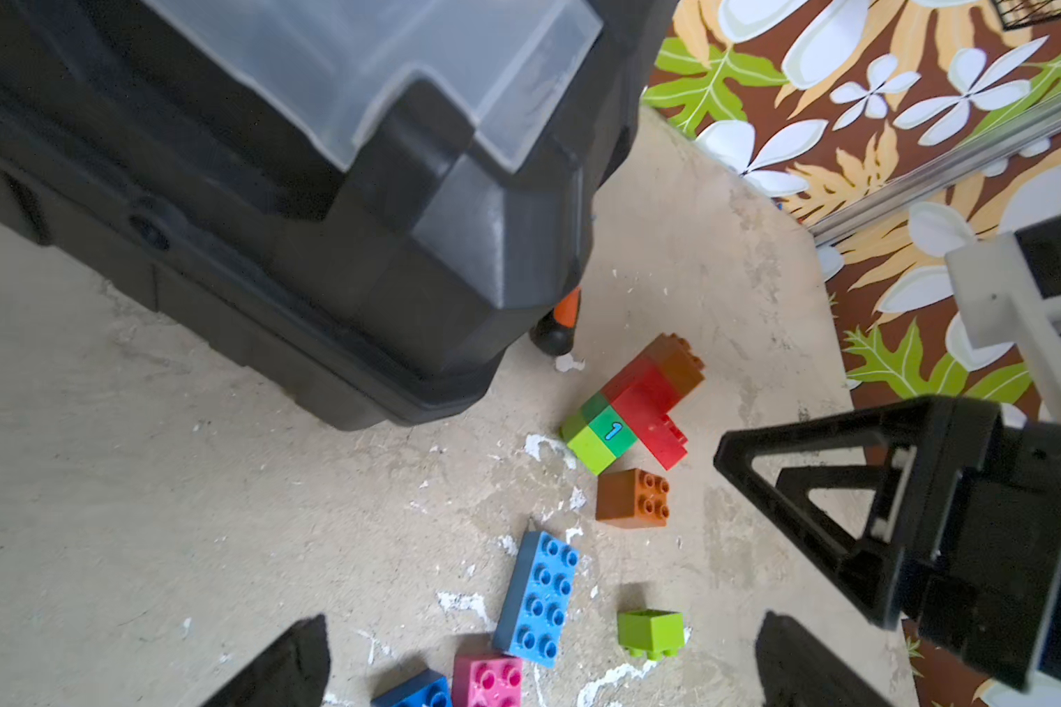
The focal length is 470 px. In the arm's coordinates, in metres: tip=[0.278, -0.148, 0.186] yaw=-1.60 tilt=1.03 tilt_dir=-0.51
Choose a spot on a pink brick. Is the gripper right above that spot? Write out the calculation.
Pink brick: pixel (487, 679)
Where the gripper would land: (327, 612)
Offset right in the picture ~ 0.077 m
Offset up in the picture ~ -0.031 m
Picture right, in the arm's axes = (cos(yaw), sin(yaw)) = (cos(-1.60), sin(-1.60)) = (-0.029, -1.000)
Picture up, in the arm's axes = (-sin(yaw), cos(yaw)) = (1.000, -0.029)
Move = offset right * picture right + offset up * picture up = 0.077 * (-0.029, -1.000) + (-0.031) * (1.000, -0.029) = (-0.033, -0.076) m
New position = tip + move = (0.278, -0.148) + (-0.033, -0.076) = (0.245, -0.224) m
Distance to move = sqrt((-0.033)**2 + (-0.076)**2) = 0.083 m
Lined up (within 0.02 m)? 0.083 >= 0.02, so no
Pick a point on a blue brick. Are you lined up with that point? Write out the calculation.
Blue brick: pixel (533, 616)
Where the gripper would land: (327, 612)
Offset right in the picture ~ 0.103 m
Offset up in the picture ~ -0.004 m
Picture right, in the arm's axes = (cos(yaw), sin(yaw)) = (cos(-1.60), sin(-1.60)) = (-0.029, -1.000)
Picture up, in the arm's axes = (-sin(yaw), cos(yaw)) = (1.000, -0.029)
Move = offset right * picture right + offset up * picture up = 0.103 * (-0.029, -1.000) + (-0.004) * (1.000, -0.029) = (-0.007, -0.103) m
New position = tip + move = (0.278, -0.148) + (-0.007, -0.103) = (0.271, -0.251) m
Distance to move = sqrt((-0.007)**2 + (-0.103)**2) = 0.103 m
Lined up (within 0.02 m)? 0.103 >= 0.02, so no
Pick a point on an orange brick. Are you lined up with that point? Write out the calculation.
Orange brick: pixel (631, 493)
Where the gripper would land: (327, 612)
Offset right in the picture ~ 0.174 m
Offset up in the picture ~ 0.065 m
Picture right, in the arm's axes = (cos(yaw), sin(yaw)) = (cos(-1.60), sin(-1.60)) = (-0.029, -1.000)
Picture up, in the arm's axes = (-sin(yaw), cos(yaw)) = (1.000, -0.029)
Move = offset right * picture right + offset up * picture up = 0.174 * (-0.029, -1.000) + 0.065 * (1.000, -0.029) = (0.060, -0.176) m
New position = tip + move = (0.278, -0.148) + (0.060, -0.176) = (0.338, -0.324) m
Distance to move = sqrt(0.060**2 + (-0.176)**2) = 0.186 m
Lined up (within 0.02 m)? 0.186 >= 0.02, so no
